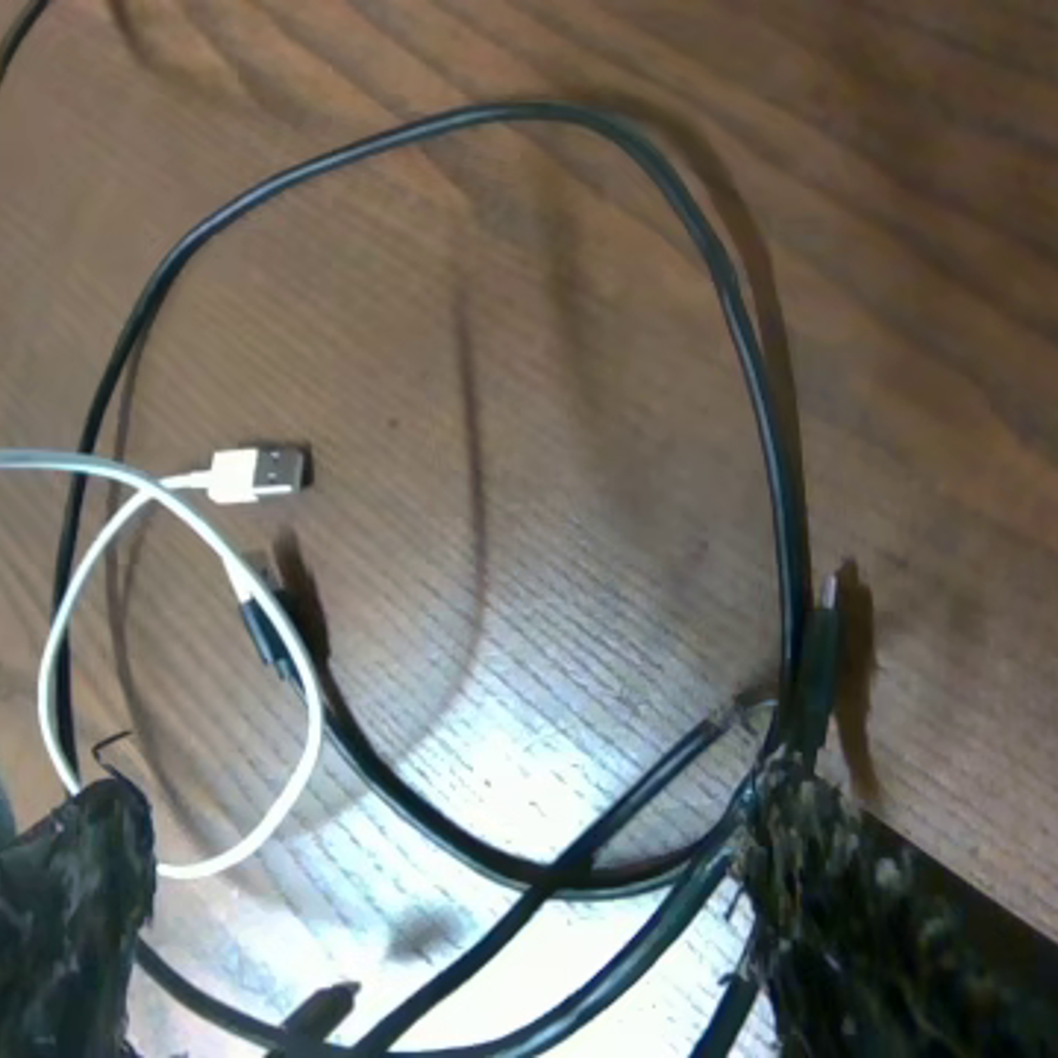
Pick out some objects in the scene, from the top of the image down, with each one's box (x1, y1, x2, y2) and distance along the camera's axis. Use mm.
black cable: [323, 682, 697, 899]; 206 mm
black cable: [356, 720, 726, 1055]; 202 mm
black cable: [264, 982, 359, 1058]; 240 mm

